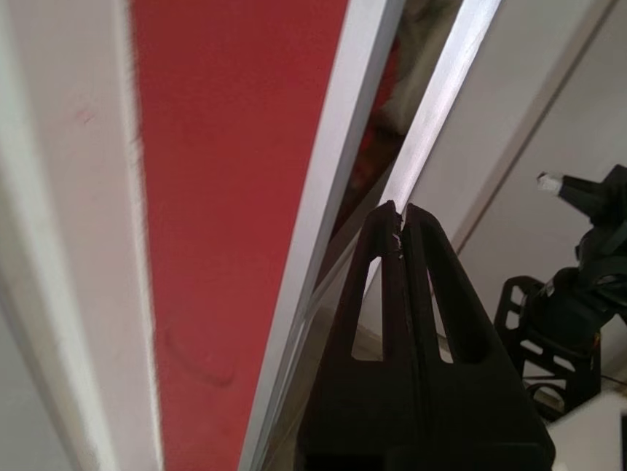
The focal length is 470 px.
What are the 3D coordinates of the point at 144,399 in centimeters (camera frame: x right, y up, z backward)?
(-25.3, -24.8, -73.0)

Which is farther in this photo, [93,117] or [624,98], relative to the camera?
[624,98]

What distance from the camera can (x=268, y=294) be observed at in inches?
18.70

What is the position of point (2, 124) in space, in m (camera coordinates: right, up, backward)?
(-0.218, 0.078, -0.351)

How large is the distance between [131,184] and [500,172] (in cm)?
78.1

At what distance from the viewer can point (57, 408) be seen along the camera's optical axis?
60.6cm

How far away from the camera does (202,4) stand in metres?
0.322

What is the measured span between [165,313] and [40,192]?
0.245 meters

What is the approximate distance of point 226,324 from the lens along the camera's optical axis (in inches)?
21.51

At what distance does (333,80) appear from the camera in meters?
0.304

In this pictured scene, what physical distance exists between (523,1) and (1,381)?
91.9cm

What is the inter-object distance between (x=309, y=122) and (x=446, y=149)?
0.738m

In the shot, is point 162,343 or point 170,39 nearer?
point 170,39

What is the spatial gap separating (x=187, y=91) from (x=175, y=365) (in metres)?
0.428

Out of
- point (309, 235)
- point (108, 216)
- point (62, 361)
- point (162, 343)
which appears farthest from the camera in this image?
point (162, 343)

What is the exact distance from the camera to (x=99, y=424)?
675 millimetres

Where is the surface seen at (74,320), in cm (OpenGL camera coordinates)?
(-24.3, -8.7, -50.2)

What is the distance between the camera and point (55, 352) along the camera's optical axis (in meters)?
0.553

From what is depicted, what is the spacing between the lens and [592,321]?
0.531m

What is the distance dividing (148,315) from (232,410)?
0.183 metres

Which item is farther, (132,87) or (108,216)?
(108,216)

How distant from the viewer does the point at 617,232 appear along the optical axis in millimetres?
433

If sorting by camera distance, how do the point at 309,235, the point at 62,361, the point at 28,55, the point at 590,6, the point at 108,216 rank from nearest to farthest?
the point at 28,55
the point at 309,235
the point at 108,216
the point at 62,361
the point at 590,6
